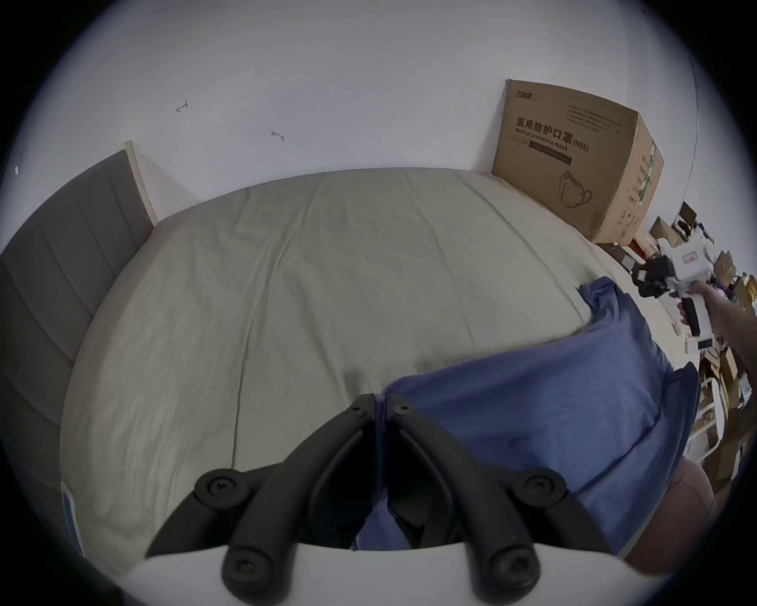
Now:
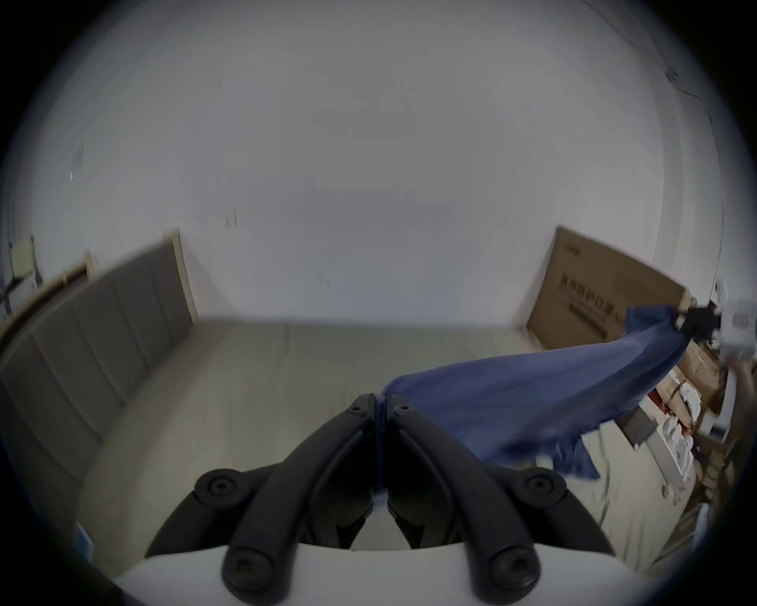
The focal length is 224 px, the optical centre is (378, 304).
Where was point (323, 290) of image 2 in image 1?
[280, 145]
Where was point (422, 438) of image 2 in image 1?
on the gripper
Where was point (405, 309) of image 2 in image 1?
[364, 152]
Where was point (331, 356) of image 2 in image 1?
[294, 188]
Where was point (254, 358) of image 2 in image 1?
[216, 211]
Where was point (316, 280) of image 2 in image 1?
[271, 137]
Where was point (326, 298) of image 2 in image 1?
[283, 153]
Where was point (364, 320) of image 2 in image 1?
[324, 168]
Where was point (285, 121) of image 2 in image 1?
out of view
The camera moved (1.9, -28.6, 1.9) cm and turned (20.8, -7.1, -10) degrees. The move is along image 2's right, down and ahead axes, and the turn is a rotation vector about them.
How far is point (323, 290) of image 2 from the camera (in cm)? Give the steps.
Same point in image 1: (280, 145)
Lens distortion: too large to triangulate
Depth ≈ 77.3 cm
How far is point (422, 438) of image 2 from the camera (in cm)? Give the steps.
Same point in image 1: it moves with the camera, so can't triangulate
Depth ≈ 7.2 cm
